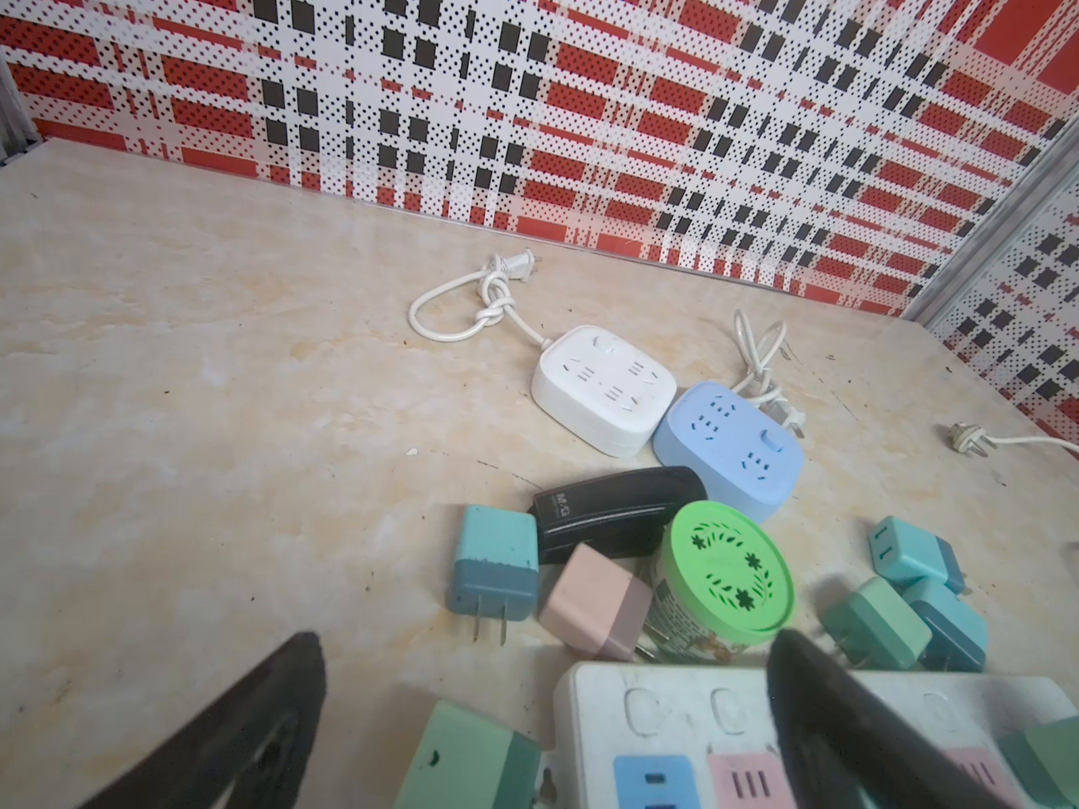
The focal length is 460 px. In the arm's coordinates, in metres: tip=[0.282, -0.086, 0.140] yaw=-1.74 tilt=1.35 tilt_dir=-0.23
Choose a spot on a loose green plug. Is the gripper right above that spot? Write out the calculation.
Loose green plug: pixel (470, 760)
Where the gripper would land: (461, 794)
Gap right in the picture ≈ 0.002 m
Gap up in the picture ≈ 0.010 m
Picture right, in the arm's axes = (cos(yaw), sin(yaw)) = (cos(-1.74), sin(-1.74)) = (-0.168, -0.986)
Picture up, in the arm's axes = (-sin(yaw), cos(yaw)) = (0.986, -0.168)
Move = gap right × picture right + gap up × picture up = 0.002 × (-0.168, -0.986) + 0.010 × (0.986, -0.168) = (0.010, -0.004) m
New position = tip + move = (0.282, -0.086) + (0.010, -0.004) = (0.292, -0.090) m
Length of the move = √(0.010² + (-0.004)²) = 0.011 m
Lined up (within 0.02 m)? 0.011 < 0.02, so yes
